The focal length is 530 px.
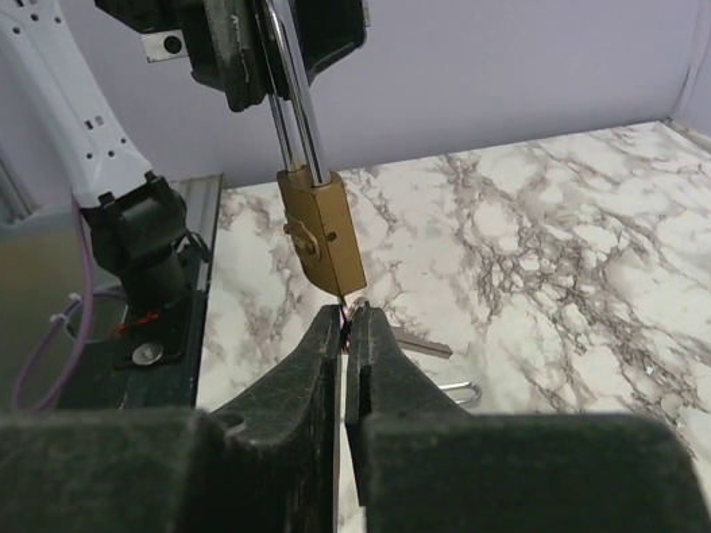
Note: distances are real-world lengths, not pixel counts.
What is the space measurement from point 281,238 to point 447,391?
315mm

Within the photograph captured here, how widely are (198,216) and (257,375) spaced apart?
319mm

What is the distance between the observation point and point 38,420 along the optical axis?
0.036m

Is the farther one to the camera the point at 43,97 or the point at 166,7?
the point at 43,97

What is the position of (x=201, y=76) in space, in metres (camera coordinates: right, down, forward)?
(-0.049, -0.060, 0.168)

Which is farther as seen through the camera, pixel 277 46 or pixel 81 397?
pixel 81 397

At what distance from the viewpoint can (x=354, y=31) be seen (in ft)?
0.591

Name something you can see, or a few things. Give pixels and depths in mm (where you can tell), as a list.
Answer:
- loose metal key (425,346)
- small brass padlock (321,232): 120 mm

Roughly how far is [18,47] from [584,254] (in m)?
0.576

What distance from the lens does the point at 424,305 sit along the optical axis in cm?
55.2

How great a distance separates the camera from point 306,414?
76 millimetres

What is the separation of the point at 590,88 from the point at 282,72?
0.832 m

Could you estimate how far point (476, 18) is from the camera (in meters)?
0.732

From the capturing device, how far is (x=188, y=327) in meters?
0.559

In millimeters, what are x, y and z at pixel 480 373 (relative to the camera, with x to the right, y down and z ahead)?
(112, 95, 474)

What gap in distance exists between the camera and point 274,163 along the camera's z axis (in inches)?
32.72

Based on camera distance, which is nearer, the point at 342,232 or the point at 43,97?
the point at 342,232

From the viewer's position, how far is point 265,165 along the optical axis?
2.730 ft
